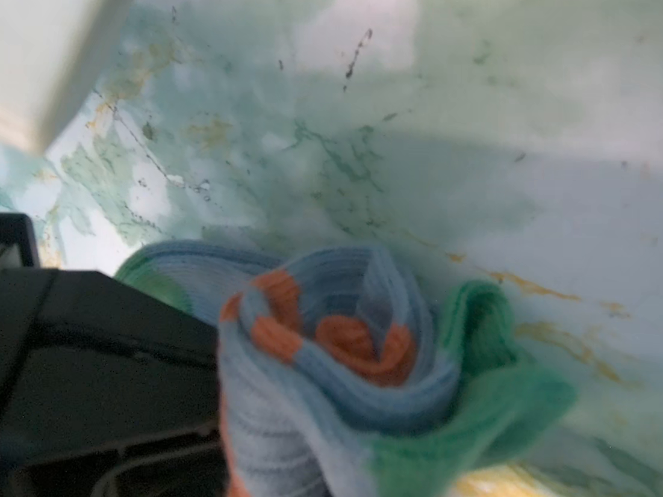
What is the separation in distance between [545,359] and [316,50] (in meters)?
0.091

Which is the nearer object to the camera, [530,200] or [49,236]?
[530,200]

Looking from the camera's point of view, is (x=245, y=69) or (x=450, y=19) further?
(x=245, y=69)

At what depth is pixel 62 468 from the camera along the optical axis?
0.074 m

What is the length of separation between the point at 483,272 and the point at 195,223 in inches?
4.30

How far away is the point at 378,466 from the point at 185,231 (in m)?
0.123

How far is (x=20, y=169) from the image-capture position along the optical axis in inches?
9.88

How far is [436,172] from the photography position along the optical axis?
9.4 cm

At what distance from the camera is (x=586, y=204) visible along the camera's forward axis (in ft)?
0.249

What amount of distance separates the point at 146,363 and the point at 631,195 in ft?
0.329

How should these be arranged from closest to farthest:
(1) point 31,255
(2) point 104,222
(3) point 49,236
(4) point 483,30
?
(4) point 483,30
(1) point 31,255
(2) point 104,222
(3) point 49,236

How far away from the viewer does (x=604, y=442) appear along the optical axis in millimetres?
84

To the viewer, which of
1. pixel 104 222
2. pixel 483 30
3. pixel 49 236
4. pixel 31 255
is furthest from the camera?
pixel 49 236

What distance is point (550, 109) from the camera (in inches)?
3.00

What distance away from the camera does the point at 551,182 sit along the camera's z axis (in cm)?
7.9

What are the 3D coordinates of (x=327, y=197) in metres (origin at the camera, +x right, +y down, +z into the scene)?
(0.000, -0.014, 0.115)

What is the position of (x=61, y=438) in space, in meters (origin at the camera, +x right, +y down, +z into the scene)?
(-0.043, 0.029, 0.069)

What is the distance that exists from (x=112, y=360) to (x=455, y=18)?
3.78 inches

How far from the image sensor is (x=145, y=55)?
15.2 centimetres

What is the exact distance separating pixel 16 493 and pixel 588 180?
11.1 cm

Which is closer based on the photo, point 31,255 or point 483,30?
point 483,30

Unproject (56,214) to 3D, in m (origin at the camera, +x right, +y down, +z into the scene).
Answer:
(-0.150, -0.018, 0.235)

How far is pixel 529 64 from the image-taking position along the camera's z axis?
77mm
